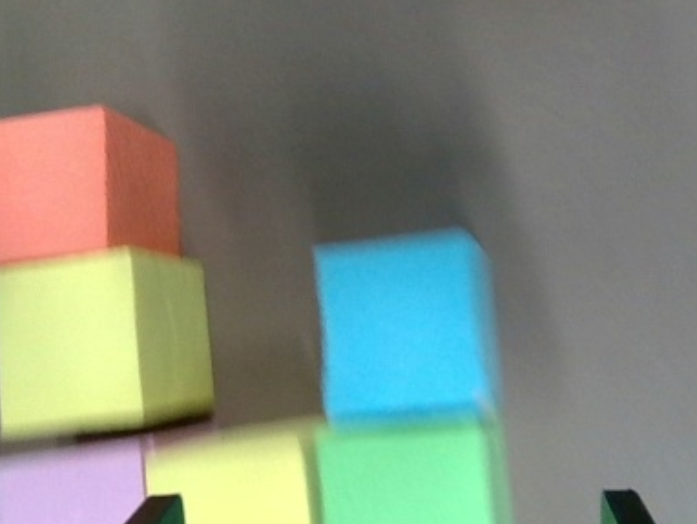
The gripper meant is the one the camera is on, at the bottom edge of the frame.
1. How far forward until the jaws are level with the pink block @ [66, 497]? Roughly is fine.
The approach depth from the fingertips to the pink block @ [66, 497] is about 9 cm.
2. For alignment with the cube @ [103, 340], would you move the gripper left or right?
With respect to the fingers, the cube @ [103, 340] is located on the left.
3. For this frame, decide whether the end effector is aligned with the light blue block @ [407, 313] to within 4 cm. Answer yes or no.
yes
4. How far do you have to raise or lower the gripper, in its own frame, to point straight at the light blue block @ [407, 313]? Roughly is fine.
In the gripper's frame, the vertical correction needed to align with the light blue block @ [407, 313] is 3 cm up.
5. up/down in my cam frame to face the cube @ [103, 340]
In the camera picture, the jaws need to travel toward the cube @ [103, 340] by going up.
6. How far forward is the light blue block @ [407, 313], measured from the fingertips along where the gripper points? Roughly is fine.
Projected onto the approach axis, the distance from the fingertips to the light blue block @ [407, 313] comes to 8 cm.
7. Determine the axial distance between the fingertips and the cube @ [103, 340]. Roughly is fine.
Along the tool axis, the cube @ [103, 340] sits beyond the tool tip by 11 cm.
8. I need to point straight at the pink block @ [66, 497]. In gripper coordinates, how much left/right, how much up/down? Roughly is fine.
The alignment correction needed for the pink block @ [66, 497] in gripper coordinates is 13 cm left and 5 cm down.
